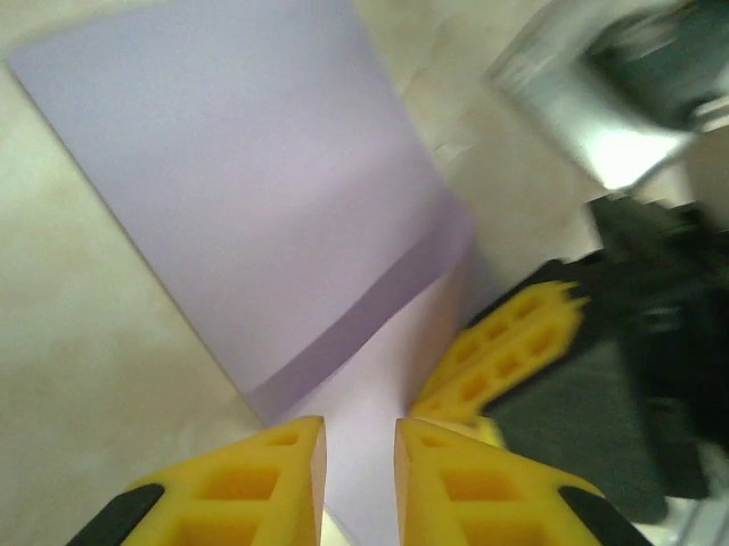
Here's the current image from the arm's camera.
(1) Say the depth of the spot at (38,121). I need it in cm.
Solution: It's roughly 10 cm from the lens.
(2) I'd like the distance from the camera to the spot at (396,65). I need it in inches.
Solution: It's about 6 in away.
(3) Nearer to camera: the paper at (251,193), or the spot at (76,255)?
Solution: It's the spot at (76,255).
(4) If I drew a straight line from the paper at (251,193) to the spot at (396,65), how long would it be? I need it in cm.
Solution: That's roughly 7 cm.
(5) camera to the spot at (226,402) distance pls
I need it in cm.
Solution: Roughly 12 cm from the viewpoint.
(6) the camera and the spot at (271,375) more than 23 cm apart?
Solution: no
